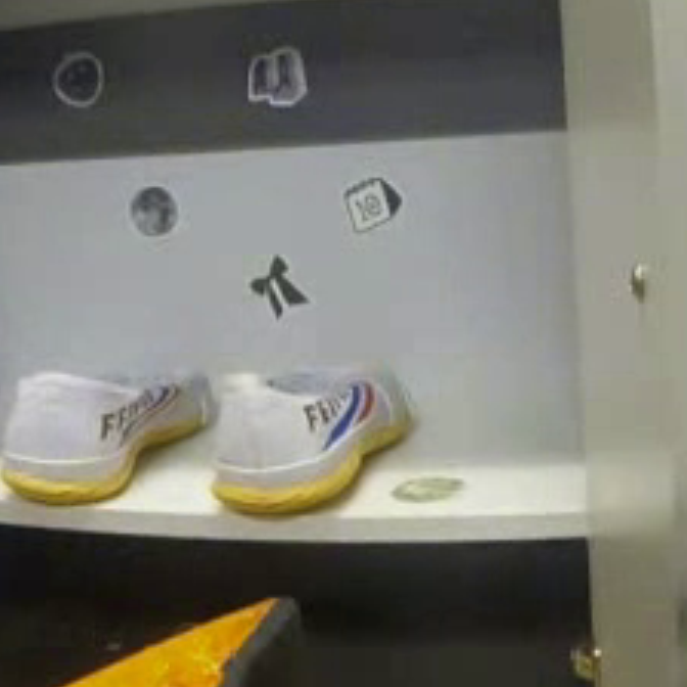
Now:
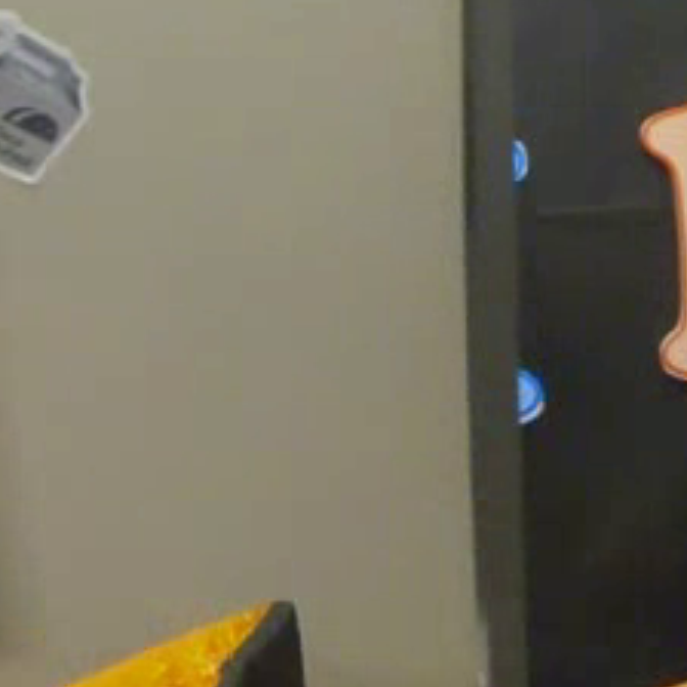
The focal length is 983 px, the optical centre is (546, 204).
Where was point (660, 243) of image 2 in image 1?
out of view
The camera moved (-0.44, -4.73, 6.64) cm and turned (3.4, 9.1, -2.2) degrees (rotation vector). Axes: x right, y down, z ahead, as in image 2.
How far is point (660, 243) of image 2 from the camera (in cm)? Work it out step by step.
Match in image 1: out of view, so can't triangulate
Depth ≈ 99.7 cm
